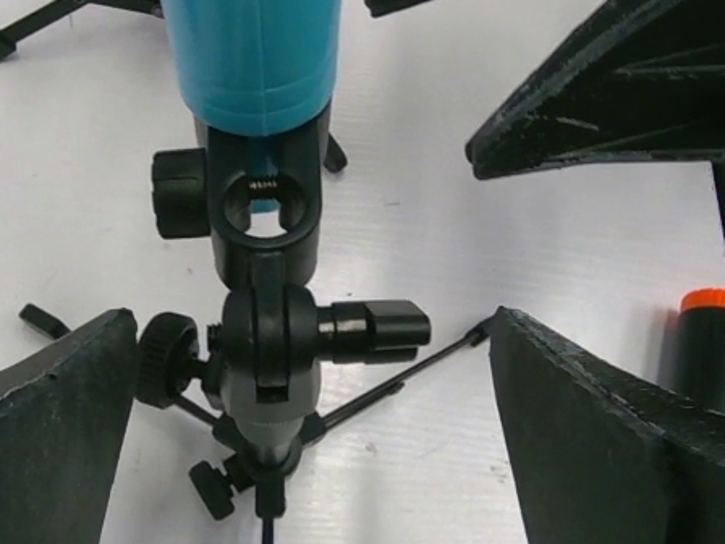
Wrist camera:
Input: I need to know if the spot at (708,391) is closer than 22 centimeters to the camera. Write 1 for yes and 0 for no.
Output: 0
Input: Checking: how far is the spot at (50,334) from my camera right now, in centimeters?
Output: 29.5 centimeters
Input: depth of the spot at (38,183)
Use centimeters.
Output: 32.6 centimeters
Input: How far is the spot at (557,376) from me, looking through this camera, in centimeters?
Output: 11.1 centimeters
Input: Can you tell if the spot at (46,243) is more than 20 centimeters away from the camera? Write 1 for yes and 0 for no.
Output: 1
